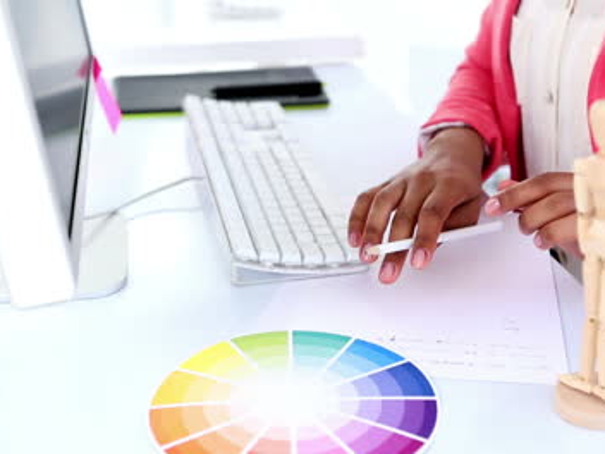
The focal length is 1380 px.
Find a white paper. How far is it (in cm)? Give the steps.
Pixel: (447, 312)
Endpoints: (262, 308), (557, 315)
Size in pixels = √((557 - 262)² + (315 - 308)²) = 295 px
Physical size ≈ 27.9 cm
Distance = focal length × physical size / size in pixels = 1380 × 27.9 / 295 = 130.5 cm
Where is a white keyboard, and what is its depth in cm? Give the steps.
Pixel: (268, 191)
Endpoints: (196, 97), (325, 274)
Size in pixels = √((325 - 196)² + (274 - 97)²) = 219 px
Physical size ≈ 23.8 cm
Distance = focal length × physical size / size in pixels = 1380 × 23.8 / 219 = 150.0 cm
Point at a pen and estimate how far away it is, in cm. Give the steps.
Pixel: (440, 238)
Endpoints: (366, 251), (502, 226)
Size in pixels = √((502 - 366)² + (251 - 226)²) = 138 px
Physical size ≈ 13.3 cm
Distance = focal length × physical size / size in pixels = 1380 × 13.3 / 138 = 133.0 cm
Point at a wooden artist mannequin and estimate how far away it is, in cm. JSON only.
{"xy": [602, 272], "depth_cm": 108.2}
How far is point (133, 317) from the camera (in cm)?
130.3
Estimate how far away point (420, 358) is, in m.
1.217
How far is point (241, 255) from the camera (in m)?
1.339
